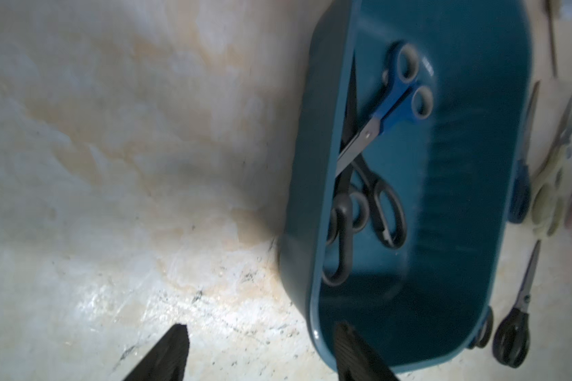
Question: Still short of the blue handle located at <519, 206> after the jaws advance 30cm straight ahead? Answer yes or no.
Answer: No

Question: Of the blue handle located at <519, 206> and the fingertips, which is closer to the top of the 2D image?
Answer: The blue handle located at <519, 206>

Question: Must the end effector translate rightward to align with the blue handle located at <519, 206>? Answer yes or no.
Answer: Yes

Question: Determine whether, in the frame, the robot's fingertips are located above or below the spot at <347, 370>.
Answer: Above

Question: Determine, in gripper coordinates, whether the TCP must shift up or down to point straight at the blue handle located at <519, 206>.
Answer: Down

